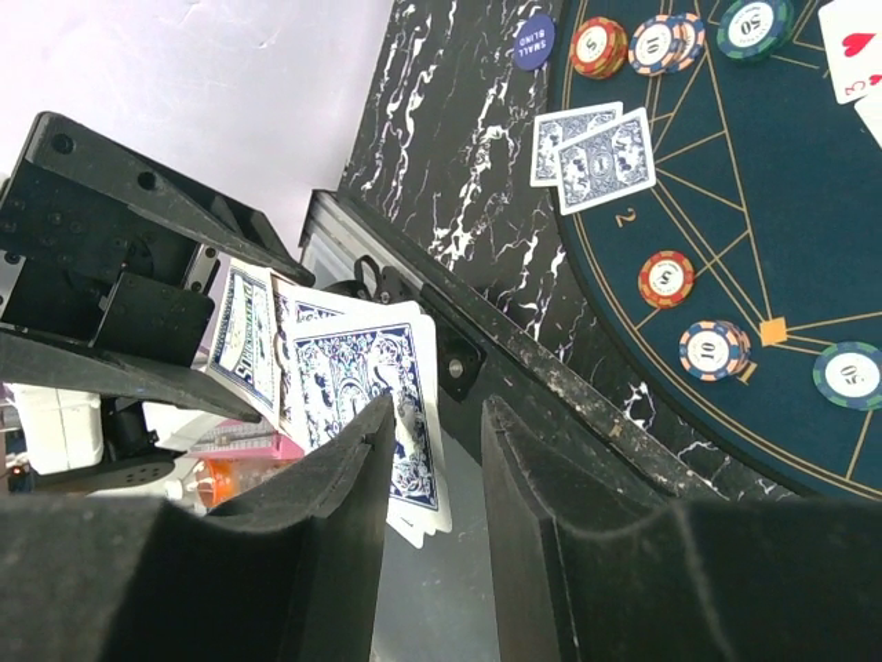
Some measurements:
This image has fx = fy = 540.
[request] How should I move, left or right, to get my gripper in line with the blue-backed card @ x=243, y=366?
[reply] Left.
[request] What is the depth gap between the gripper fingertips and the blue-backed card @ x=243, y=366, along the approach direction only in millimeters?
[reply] 70 mm.
